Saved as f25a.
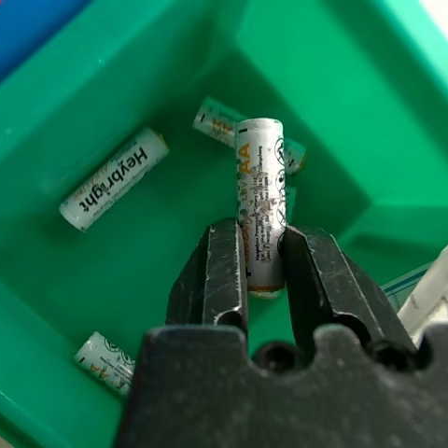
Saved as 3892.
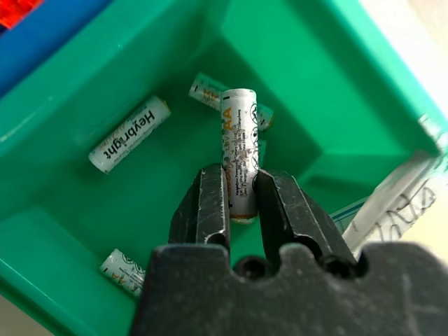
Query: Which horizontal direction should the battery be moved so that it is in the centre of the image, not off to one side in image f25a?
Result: right
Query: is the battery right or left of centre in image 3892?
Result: left
